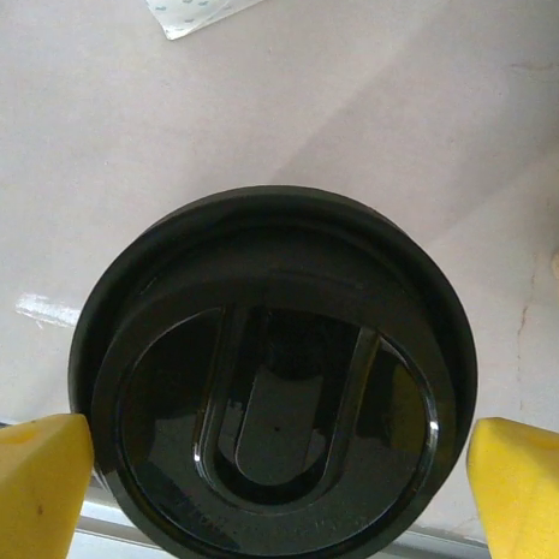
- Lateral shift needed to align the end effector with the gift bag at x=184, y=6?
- 37 millimeters to the left
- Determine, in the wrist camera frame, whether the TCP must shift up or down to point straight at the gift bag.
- up
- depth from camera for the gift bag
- approx. 181 millimeters
